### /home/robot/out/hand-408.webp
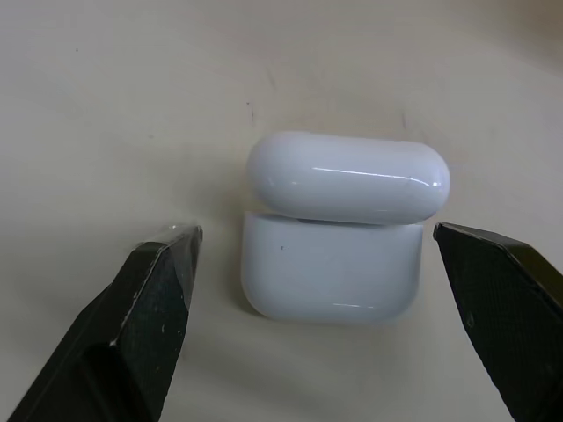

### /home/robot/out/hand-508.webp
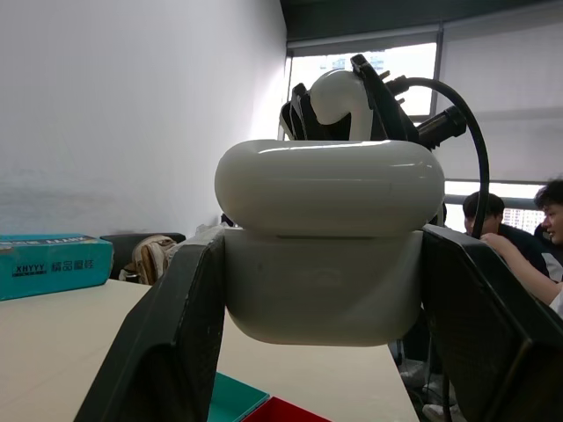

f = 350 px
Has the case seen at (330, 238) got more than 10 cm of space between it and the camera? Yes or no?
No
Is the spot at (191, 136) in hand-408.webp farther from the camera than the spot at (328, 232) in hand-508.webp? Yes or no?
Yes
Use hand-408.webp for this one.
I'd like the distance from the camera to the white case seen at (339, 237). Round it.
Approx. 9 cm
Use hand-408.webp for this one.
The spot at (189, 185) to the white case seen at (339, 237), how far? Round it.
Approx. 5 cm
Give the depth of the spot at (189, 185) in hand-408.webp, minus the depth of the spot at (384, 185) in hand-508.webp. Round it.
4 cm
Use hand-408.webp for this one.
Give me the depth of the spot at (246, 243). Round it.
Approx. 9 cm
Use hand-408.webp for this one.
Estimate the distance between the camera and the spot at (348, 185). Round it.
Approx. 8 cm
